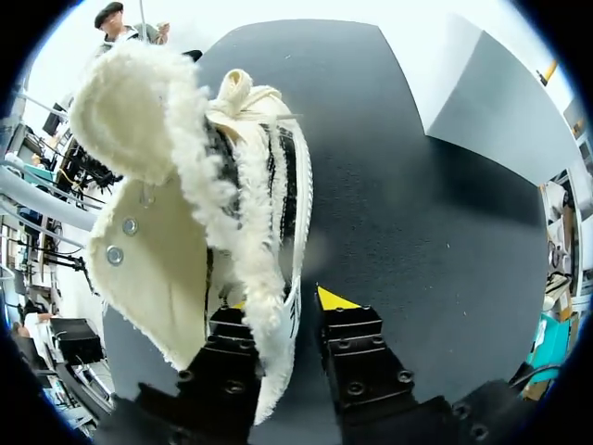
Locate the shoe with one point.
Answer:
[158, 251]

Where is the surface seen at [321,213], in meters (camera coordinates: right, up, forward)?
(0.019, 0.006, 0.152)

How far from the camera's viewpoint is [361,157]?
0.530 ft

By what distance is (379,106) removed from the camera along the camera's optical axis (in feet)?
0.58

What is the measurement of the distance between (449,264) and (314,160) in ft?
0.50

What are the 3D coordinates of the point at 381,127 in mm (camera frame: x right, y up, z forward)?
(84, 94, 168)

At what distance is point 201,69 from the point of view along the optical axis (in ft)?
0.78

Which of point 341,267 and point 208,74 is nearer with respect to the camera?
point 341,267

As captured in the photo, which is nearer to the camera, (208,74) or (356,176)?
(356,176)

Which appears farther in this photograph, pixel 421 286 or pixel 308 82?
pixel 308 82

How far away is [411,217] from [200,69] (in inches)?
15.40

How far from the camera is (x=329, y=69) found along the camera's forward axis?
200 mm

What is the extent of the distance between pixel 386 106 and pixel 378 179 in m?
0.10

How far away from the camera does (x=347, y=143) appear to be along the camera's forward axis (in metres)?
0.17

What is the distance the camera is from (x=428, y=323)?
0.394 ft

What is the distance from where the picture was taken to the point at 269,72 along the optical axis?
0.21 meters

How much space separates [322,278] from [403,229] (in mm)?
76

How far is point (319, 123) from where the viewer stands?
0.17m
